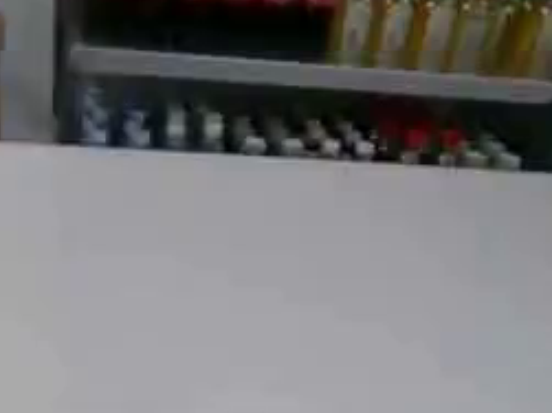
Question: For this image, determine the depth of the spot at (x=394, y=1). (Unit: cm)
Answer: approx. 136.8 cm

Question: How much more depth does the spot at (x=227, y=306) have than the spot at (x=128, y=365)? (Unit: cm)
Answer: approx. 6.6 cm

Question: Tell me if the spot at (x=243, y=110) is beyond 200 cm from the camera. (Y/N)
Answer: N

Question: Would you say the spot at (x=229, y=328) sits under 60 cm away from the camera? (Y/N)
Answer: Y

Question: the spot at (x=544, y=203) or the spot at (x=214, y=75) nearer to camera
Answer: the spot at (x=544, y=203)

